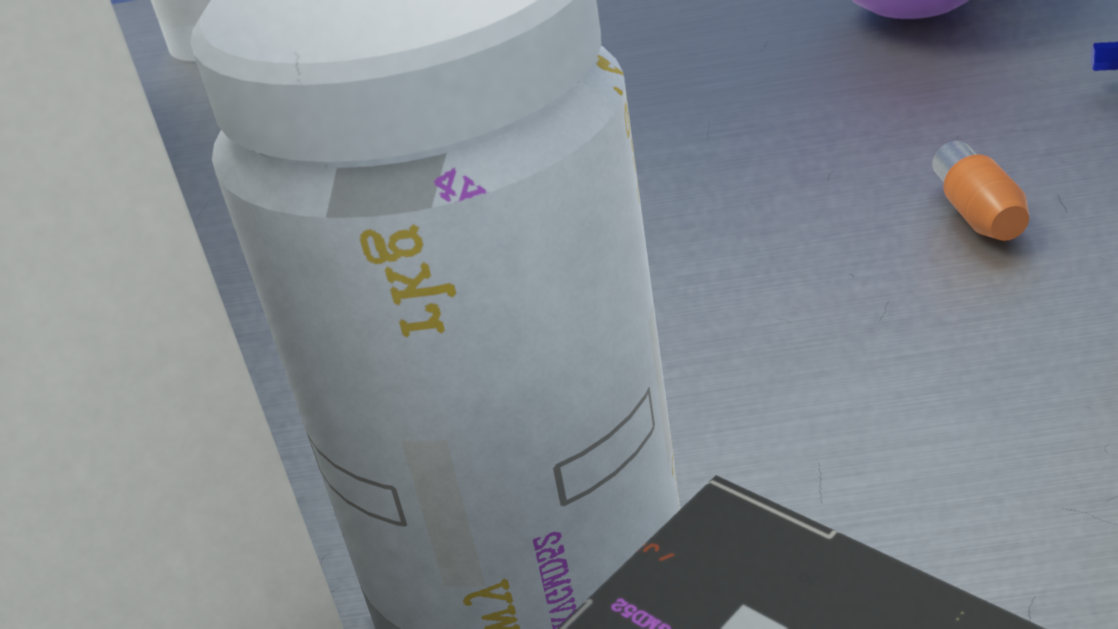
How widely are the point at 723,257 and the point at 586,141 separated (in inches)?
6.53

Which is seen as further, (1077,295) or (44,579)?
(1077,295)

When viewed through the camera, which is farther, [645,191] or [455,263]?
[645,191]

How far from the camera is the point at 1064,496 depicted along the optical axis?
24.5cm

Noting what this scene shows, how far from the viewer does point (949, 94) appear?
387 millimetres

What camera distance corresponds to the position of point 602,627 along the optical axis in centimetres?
14.2

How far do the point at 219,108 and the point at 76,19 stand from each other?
0.181ft

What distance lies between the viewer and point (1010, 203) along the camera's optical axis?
30.9 centimetres

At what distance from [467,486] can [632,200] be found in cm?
5.0

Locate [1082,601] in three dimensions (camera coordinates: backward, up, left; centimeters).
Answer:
(-22.4, -5.2, -9.4)

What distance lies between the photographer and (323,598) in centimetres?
16.2

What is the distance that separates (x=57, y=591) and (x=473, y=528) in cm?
6.9

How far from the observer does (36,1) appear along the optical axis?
11.3 centimetres

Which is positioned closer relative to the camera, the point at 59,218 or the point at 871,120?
the point at 59,218

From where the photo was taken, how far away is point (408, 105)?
0.516 ft

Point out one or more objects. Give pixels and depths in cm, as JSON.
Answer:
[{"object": "jar", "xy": [452, 290], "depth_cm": 17.1}]

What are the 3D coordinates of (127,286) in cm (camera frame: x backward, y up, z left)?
(-13.0, 0.3, 4.5)

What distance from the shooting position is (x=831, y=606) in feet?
0.459
